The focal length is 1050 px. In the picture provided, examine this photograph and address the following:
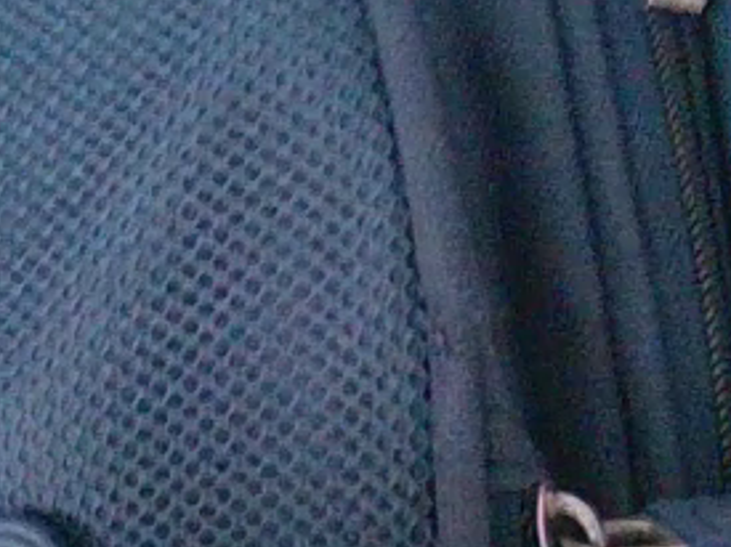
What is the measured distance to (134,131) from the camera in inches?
4.09

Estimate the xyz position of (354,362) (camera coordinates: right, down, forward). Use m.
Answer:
(-0.001, 0.008, 0.092)

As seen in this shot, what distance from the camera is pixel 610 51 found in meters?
0.123

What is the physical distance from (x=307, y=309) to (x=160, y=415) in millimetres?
16

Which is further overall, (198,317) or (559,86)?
(559,86)

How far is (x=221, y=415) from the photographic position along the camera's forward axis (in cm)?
9.3

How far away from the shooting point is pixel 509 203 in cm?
11.8

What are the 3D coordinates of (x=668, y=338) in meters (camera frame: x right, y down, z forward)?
(0.033, 0.007, 0.118)

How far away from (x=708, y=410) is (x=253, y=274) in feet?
0.180

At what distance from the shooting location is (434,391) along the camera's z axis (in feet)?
0.297

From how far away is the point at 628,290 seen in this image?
0.117 m

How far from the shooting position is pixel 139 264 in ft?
0.321

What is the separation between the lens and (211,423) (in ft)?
0.305

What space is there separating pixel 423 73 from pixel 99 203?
34 mm

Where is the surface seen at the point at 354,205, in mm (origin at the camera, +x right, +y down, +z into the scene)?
(-1, -6, 96)

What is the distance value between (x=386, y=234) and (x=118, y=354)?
0.089 ft

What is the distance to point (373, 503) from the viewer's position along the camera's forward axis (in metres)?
0.089
